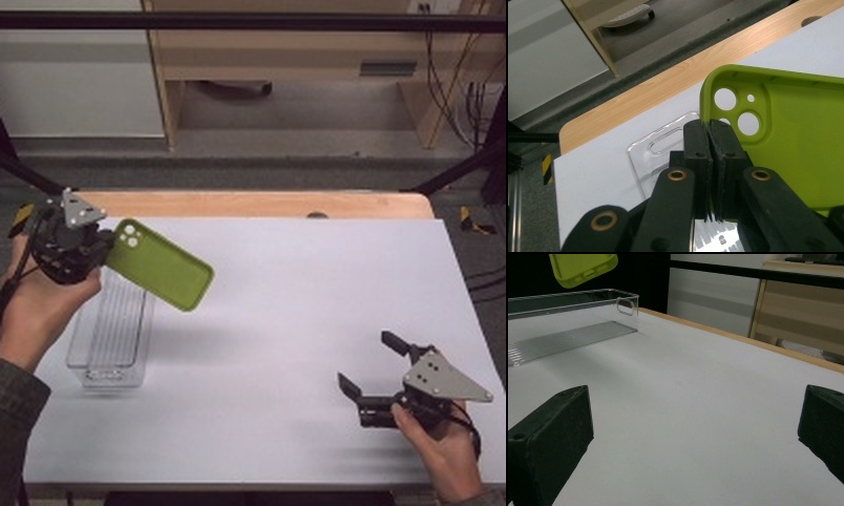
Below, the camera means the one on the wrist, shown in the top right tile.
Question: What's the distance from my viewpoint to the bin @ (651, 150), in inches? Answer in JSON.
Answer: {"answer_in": 13.8}

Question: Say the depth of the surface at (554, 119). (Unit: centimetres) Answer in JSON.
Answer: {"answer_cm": 147.8}

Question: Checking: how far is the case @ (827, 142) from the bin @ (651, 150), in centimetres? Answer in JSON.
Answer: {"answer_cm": 26.9}

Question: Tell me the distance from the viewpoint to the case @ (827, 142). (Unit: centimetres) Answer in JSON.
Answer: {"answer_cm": 10.7}

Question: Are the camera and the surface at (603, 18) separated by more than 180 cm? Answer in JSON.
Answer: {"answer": false}

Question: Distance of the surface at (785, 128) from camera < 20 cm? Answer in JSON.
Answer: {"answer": true}

